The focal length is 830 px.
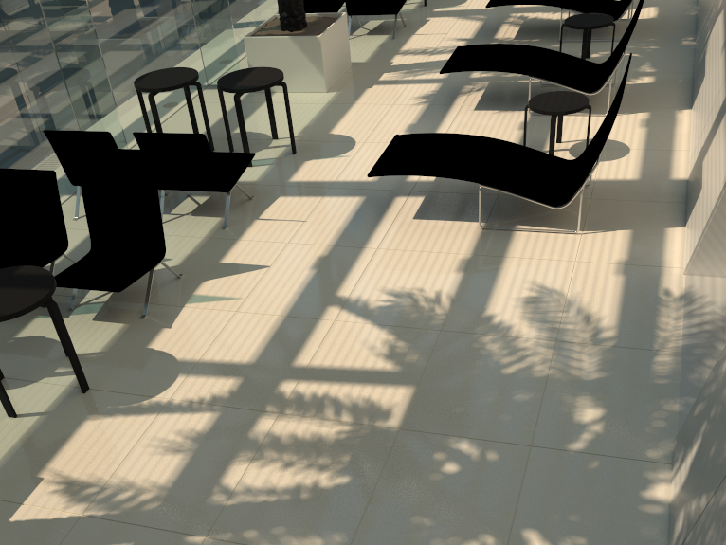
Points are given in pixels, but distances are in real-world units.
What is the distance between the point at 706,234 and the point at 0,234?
18.8 feet

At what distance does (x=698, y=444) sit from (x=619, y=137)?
16.8 ft

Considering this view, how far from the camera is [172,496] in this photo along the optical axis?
4762mm

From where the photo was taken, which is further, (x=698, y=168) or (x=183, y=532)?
(x=698, y=168)

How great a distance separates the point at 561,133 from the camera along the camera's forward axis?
8.77 m

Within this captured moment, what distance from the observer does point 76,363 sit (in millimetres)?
5670

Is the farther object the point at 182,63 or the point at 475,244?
the point at 182,63

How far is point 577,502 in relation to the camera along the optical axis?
4.43 meters

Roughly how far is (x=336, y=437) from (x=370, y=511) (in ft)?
2.29

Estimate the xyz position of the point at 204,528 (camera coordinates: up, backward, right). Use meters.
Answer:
(-1.43, -4.50, -0.90)

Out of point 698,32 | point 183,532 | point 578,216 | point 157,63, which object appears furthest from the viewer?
point 698,32

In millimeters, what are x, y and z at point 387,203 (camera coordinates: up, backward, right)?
(617, -7989, 223)

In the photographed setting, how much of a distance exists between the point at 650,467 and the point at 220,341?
3.19 meters

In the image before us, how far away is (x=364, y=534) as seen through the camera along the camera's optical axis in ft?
14.3

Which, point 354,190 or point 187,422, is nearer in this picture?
point 187,422

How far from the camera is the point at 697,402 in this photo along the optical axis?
4.58 m

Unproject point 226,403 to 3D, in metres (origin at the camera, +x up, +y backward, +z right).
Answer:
(-0.87, -5.52, -0.93)

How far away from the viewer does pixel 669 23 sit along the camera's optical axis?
11935mm

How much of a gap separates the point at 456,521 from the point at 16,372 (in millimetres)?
3569

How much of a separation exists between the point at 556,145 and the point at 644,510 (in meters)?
5.11

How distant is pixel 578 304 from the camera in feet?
20.3

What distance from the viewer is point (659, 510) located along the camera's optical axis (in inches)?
170

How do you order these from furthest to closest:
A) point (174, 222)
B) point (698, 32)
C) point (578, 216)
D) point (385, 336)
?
1. point (698, 32)
2. point (174, 222)
3. point (578, 216)
4. point (385, 336)
